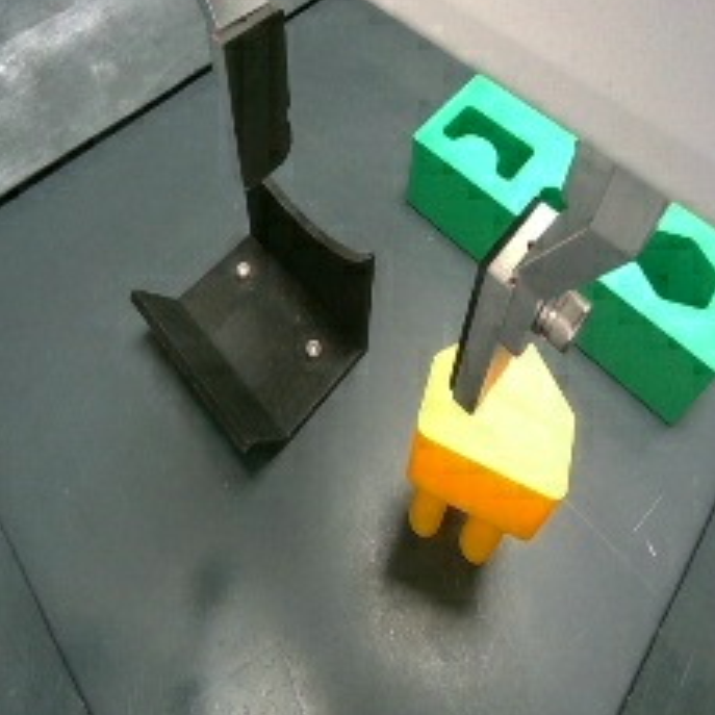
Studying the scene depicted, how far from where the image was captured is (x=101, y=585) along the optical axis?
0.270 meters

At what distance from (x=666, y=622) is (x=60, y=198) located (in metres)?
0.485

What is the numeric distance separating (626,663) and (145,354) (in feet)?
1.072

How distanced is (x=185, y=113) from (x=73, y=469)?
0.901ft

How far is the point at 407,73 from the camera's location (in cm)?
48.9

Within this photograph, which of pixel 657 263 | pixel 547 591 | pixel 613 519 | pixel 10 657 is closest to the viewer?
pixel 10 657

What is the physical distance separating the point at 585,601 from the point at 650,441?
99mm

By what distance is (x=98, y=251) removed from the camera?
0.375 metres

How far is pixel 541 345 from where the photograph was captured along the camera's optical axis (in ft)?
1.163

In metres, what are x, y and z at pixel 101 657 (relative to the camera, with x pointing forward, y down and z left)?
(0.255, 0.121, 0.138)

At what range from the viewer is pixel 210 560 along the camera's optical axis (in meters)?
0.279

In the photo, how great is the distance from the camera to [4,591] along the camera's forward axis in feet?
0.826

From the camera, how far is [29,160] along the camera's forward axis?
397 mm

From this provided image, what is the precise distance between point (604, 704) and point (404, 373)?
0.178 metres

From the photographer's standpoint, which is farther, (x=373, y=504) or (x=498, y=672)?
(x=373, y=504)

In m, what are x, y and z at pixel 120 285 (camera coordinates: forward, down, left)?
(0.361, -0.041, 0.181)

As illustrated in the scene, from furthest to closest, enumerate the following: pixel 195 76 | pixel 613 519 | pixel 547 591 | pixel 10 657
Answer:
pixel 195 76 > pixel 613 519 > pixel 547 591 > pixel 10 657

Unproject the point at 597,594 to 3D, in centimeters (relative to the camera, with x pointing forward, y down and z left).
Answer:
(28.2, 10.1, -13.6)

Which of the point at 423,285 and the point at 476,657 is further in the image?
the point at 423,285

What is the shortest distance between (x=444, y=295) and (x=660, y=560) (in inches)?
7.26

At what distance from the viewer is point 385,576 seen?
0.281 meters

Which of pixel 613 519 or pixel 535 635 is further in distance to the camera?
pixel 613 519

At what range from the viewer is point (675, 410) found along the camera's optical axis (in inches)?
12.67
